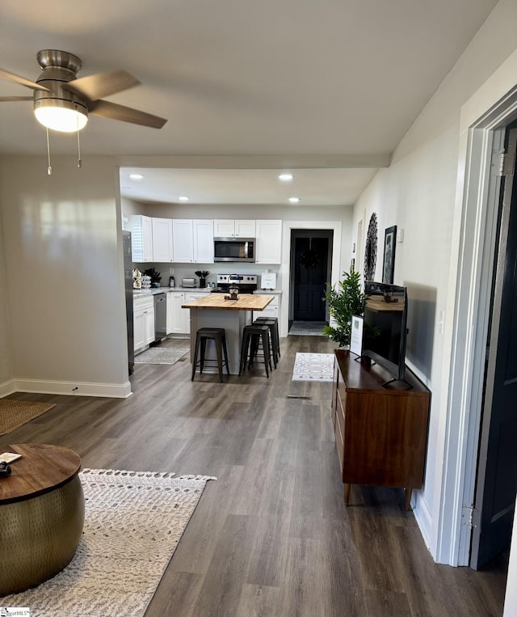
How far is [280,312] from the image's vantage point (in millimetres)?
7258

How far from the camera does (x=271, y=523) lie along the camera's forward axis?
7.20 ft

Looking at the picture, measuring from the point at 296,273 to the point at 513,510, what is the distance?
7.29 metres

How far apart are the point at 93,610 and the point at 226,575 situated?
0.60m

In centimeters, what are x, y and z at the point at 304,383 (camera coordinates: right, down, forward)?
(58, 93, 465)

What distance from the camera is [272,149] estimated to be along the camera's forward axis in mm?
3438

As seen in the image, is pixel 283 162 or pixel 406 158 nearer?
pixel 406 158

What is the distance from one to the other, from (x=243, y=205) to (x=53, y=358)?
4519mm

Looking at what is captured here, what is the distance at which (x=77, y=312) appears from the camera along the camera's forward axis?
410 centimetres

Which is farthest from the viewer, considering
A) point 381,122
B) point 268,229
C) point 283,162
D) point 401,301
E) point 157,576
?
point 268,229

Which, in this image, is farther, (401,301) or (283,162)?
(283,162)

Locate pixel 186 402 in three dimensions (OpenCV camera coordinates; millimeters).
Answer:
(-775, 1005, 4012)

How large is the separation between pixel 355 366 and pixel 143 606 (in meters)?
1.83

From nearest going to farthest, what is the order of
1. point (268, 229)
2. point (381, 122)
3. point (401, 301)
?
point (401, 301), point (381, 122), point (268, 229)

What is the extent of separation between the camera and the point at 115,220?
3.91m

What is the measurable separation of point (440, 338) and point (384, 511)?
3.84 ft

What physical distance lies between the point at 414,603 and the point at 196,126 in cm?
318

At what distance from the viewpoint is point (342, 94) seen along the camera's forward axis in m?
2.25

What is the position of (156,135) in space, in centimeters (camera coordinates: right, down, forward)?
(-84, -143, 309)

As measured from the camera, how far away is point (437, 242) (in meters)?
2.09

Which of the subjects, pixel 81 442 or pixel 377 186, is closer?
pixel 81 442

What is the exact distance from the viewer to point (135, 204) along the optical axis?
278 inches

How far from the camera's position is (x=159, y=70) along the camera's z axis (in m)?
2.00
